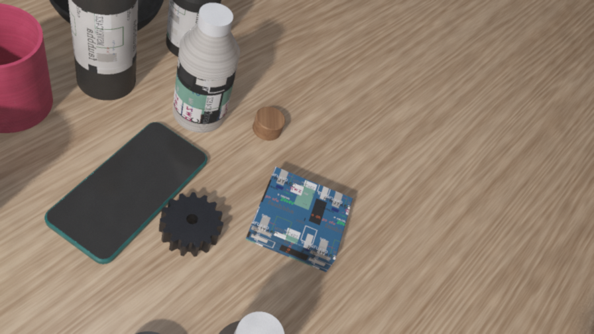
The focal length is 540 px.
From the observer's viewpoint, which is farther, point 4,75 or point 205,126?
point 205,126

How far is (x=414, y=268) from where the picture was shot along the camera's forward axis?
549 mm

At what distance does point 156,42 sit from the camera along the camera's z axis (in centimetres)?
63.3

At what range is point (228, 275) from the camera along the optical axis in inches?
19.46

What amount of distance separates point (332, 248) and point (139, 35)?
0.339 m

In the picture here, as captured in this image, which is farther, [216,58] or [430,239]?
[430,239]

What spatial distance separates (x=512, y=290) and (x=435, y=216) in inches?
4.24

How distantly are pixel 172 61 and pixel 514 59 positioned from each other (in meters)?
0.491

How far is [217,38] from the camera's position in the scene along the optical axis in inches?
19.24

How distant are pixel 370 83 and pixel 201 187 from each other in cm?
26.8

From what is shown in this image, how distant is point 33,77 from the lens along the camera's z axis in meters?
0.485

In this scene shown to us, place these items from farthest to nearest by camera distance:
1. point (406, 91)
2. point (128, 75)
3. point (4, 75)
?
point (406, 91)
point (128, 75)
point (4, 75)

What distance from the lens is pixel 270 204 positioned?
51.3 centimetres

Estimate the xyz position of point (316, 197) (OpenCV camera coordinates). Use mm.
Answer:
(19, 29, 531)

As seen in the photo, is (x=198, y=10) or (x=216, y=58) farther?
(x=198, y=10)

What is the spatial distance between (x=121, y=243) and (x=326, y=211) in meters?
0.189

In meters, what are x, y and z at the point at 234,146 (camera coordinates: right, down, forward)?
(-0.066, -0.022, 0.577)

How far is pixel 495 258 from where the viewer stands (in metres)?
0.582

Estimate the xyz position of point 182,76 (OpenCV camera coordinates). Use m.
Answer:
(-0.109, -0.086, 0.521)

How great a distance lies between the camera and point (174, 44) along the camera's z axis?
2.020ft

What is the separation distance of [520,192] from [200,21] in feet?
1.372

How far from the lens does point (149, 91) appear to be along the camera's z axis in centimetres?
58.9

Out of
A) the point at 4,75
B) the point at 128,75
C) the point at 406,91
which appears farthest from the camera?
the point at 406,91
